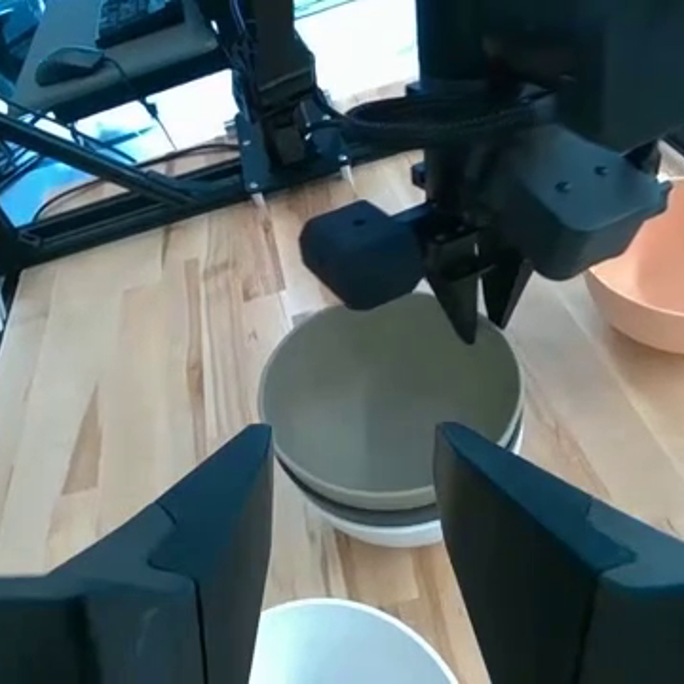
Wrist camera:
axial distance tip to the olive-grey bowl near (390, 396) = 25 cm.
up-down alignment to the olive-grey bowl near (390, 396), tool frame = Down 11 cm.
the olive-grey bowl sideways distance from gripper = Right 4 cm.
